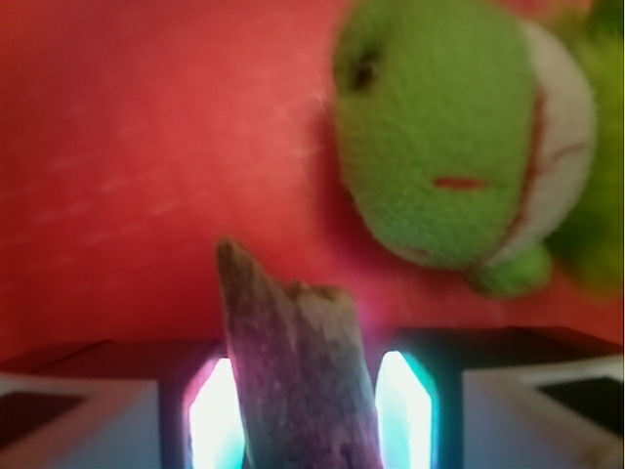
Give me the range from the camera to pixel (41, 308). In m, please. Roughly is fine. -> approx. 0.07 m
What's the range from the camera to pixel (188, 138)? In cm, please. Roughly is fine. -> approx. 7 cm
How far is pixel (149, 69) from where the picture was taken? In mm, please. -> approx. 66 mm
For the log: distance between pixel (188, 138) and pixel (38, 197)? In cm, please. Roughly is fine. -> approx. 4 cm
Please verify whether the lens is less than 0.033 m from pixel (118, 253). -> no
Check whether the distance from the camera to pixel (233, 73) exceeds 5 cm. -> yes
